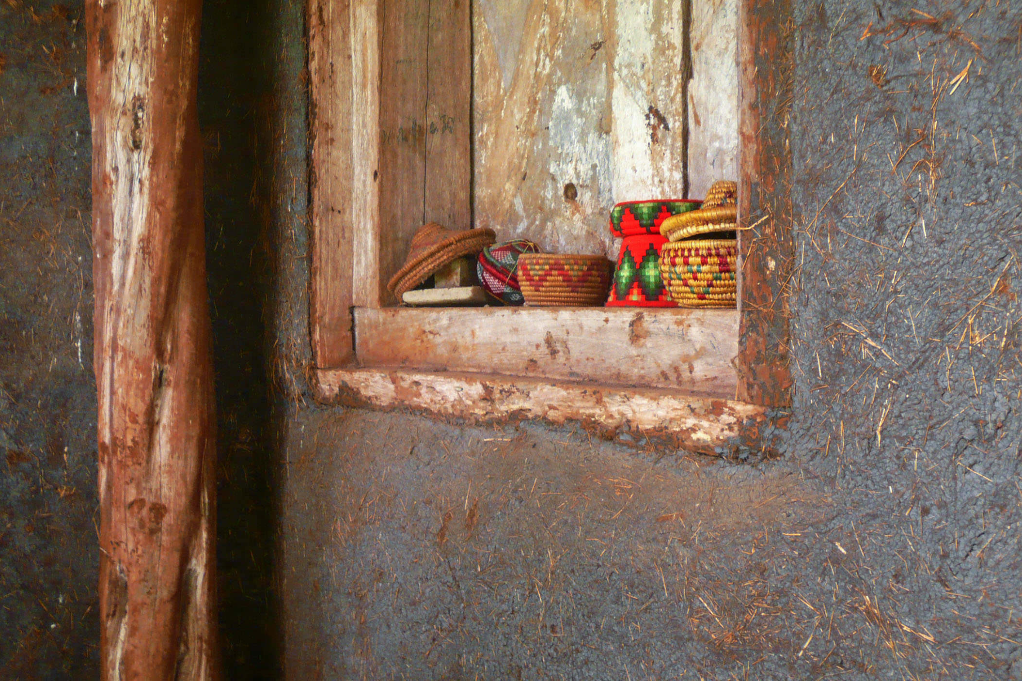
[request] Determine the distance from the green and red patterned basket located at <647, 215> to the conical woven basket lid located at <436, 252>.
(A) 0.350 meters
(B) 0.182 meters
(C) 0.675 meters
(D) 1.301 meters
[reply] (A)
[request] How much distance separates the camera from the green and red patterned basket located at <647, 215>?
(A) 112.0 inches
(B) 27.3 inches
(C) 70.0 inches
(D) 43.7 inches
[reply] (D)
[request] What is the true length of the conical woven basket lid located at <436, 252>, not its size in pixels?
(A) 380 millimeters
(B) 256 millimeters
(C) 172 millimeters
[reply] (C)
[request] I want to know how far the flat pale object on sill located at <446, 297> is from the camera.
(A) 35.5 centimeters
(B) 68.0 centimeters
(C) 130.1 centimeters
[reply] (C)
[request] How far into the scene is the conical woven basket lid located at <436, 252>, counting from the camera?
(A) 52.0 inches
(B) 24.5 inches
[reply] (A)
